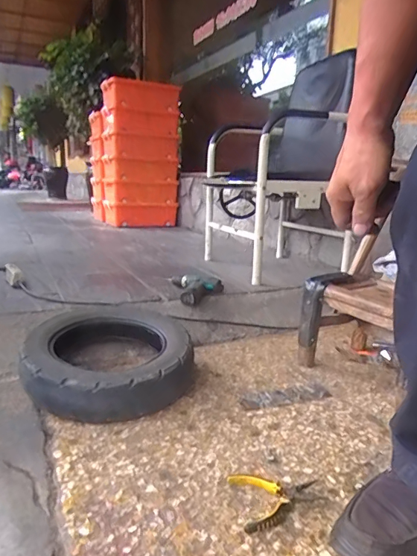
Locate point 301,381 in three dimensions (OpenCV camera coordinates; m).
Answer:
(0.228, 0.253, 1.043)

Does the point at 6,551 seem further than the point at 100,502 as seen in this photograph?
No

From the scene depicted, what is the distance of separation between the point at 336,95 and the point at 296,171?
31.3cm

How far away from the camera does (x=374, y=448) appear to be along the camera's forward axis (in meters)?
0.80

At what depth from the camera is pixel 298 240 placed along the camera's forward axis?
2024 millimetres

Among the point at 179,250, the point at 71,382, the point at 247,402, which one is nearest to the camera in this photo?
the point at 71,382

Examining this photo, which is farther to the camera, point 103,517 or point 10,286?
point 10,286

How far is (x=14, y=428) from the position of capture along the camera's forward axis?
846 mm

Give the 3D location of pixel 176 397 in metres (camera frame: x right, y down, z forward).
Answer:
(-0.073, 0.271, 0.961)

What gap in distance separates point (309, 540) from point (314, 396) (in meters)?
0.41

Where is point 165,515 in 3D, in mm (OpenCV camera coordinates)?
(-64, 354, 634)

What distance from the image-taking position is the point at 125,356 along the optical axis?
1144 mm

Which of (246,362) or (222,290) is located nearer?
(246,362)

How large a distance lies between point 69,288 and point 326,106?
117.8cm

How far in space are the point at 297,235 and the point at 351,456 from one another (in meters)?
1.38

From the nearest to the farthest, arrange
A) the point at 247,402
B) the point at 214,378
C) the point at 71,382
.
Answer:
the point at 71,382, the point at 247,402, the point at 214,378

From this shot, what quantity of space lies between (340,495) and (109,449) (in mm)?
405

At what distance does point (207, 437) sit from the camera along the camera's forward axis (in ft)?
2.69

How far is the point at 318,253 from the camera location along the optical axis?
6.367ft

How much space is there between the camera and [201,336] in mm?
1251

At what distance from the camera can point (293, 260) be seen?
2.00 meters

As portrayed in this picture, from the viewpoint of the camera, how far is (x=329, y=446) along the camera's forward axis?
80.3cm

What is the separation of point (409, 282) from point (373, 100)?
0.20 m
